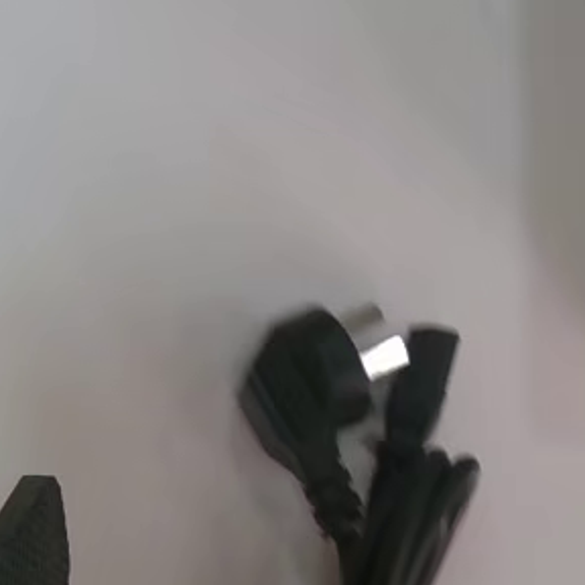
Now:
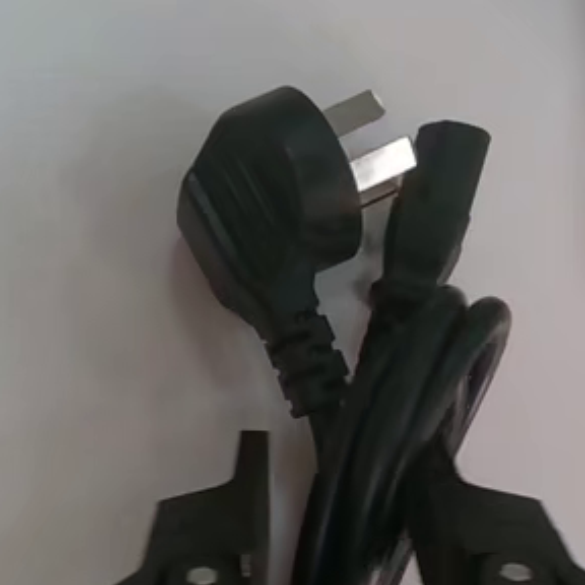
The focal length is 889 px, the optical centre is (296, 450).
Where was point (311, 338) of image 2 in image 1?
[335, 482]
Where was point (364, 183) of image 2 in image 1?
[371, 371]
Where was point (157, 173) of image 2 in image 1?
[219, 357]
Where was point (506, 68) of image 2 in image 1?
[472, 273]
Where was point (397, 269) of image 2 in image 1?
[395, 431]
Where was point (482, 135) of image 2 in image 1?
[453, 337]
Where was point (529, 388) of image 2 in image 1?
[493, 514]
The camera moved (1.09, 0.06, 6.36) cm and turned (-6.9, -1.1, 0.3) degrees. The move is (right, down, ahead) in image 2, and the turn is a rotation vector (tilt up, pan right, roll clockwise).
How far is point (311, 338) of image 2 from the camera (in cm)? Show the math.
Same point in image 1: (335, 482)
Lens distortion: small
With the camera's turn undone = (335, 482) rotated by (6.9, 1.1, -0.3) degrees = (352, 374)
Disparity in x = 352 - 311 = 41 px
Pixels from centre = 352 - 296 = 56 px
Depth = (focal length * move right - pixels from centre * move ahead) / disparity = (889 * 1.09 - 56 * 6.36) / 41 = (969.01 - 356.16) / 41 = 612.85 / 41 = 14.9 cm
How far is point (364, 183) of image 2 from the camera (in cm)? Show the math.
Same point in image 1: (371, 371)
Lens distortion: small
With the camera's turn undone = (371, 371) rotated by (6.9, 1.1, -0.3) degrees = (389, 261)
Disparity in y = 261 - 183 = 78 px
Pixels from centre = 261 - 450 = -189 px
Depth = (focal length * move down - pixels from centre * move ahead) / disparity = (889 * 0.06 - (-189) * 6.36) / 78 = (53.34 - (-1202.04)) / 78 = 1255.38 / 78 = 16.1 cm
